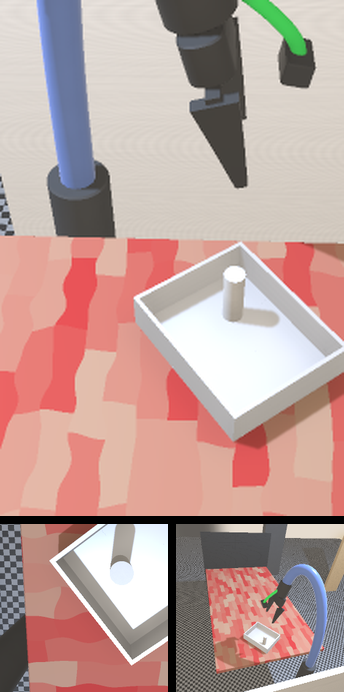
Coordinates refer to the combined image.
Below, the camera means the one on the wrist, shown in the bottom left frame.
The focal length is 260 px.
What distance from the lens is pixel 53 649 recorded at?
388 mm

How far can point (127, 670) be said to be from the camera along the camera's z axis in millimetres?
386

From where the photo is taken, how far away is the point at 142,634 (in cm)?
36.5

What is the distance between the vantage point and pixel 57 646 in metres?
0.386

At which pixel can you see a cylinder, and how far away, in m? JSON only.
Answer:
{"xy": [121, 570], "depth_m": 0.269}

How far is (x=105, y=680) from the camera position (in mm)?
394

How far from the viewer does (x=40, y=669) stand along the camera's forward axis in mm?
399

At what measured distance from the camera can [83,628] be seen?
0.375m

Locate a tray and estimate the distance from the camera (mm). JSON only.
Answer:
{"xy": [167, 558], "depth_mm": 332}

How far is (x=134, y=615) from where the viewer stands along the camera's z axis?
0.358m
